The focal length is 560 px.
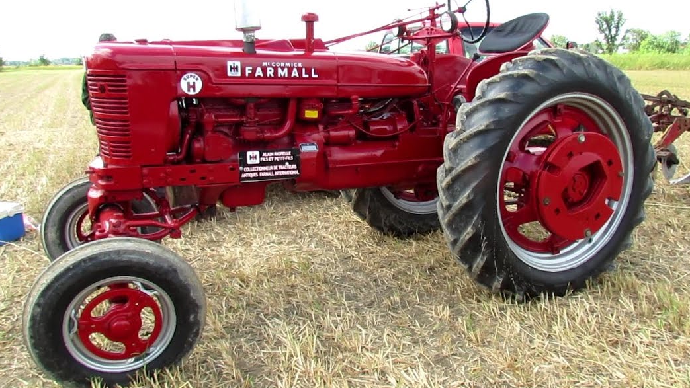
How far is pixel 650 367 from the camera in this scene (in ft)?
7.46

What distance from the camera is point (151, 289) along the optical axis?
2325 millimetres

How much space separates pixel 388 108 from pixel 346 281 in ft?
3.46

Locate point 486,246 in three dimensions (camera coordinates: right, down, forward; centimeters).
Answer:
(69, 25, 271)

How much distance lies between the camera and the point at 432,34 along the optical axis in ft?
11.3

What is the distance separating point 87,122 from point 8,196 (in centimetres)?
692

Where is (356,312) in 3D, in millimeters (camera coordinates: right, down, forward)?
(64, 621, 2944)

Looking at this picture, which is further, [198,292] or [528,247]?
[528,247]

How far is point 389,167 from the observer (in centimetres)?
325

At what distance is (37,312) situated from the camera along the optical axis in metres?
2.13

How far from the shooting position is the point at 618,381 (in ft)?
7.20

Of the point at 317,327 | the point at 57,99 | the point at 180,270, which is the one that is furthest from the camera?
the point at 57,99

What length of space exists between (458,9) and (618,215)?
1532 millimetres

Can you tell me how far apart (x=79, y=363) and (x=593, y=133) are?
259 cm

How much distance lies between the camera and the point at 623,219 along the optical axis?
3.08 m

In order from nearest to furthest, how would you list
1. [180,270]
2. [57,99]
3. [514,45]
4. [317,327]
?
[180,270], [317,327], [514,45], [57,99]

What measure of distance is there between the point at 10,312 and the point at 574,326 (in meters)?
2.88

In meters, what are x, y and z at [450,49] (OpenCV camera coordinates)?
(1.12, -1.53, 5.93)

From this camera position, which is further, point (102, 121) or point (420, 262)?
point (420, 262)

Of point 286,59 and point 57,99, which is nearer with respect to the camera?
point 286,59

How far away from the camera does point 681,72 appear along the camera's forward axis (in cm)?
2645

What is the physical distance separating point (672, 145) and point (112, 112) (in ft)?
14.0

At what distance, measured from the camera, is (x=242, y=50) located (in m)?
2.80
